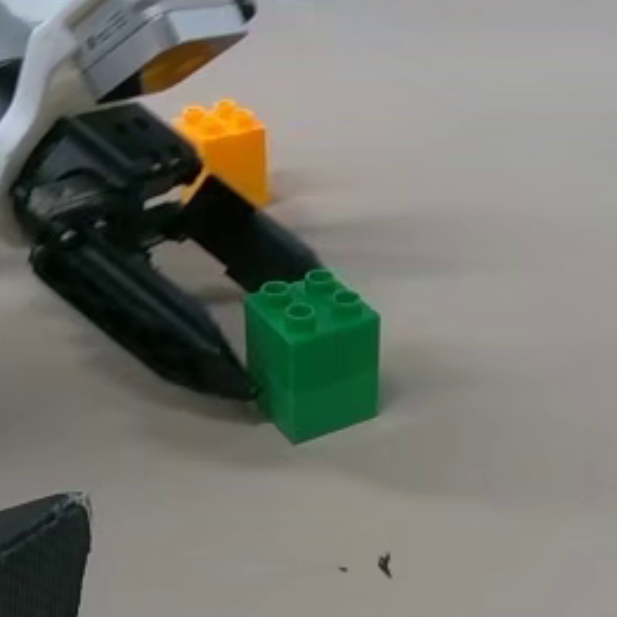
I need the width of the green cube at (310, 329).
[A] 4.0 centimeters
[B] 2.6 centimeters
[A] 4.0 centimeters
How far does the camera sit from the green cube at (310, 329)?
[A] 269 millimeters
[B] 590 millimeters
[A] 269 millimeters
